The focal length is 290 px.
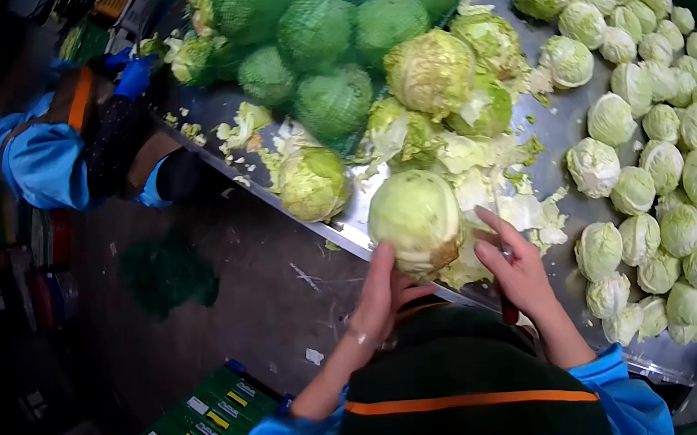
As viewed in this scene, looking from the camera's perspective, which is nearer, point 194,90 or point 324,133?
point 324,133

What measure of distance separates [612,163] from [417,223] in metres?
0.393

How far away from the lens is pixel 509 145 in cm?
41.2

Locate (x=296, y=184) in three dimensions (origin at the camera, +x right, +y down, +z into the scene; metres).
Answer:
(-0.077, -0.047, 0.414)

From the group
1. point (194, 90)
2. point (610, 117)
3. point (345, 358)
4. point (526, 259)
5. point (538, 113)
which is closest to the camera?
point (526, 259)

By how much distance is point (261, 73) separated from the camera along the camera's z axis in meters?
0.381

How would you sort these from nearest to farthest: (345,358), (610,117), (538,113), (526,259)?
1. (526,259)
2. (345,358)
3. (610,117)
4. (538,113)

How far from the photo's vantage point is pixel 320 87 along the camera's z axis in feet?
1.236

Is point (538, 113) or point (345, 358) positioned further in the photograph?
point (538, 113)

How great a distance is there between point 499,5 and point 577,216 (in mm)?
482

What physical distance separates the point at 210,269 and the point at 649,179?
193.6cm

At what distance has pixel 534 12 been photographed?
0.368 metres

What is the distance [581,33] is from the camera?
32.0 cm

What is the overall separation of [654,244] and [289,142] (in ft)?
2.379

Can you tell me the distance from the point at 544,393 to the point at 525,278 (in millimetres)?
122

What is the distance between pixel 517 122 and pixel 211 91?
66.4 centimetres

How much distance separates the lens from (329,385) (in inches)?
11.27

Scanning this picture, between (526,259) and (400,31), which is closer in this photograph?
(526,259)

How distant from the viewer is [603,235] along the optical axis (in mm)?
345

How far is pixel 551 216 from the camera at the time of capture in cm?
43.4

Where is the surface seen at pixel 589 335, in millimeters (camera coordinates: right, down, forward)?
(545, 301, 450)

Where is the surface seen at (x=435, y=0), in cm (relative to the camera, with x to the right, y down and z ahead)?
(13.2, -36.3, 36.1)

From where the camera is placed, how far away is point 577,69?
1.077ft
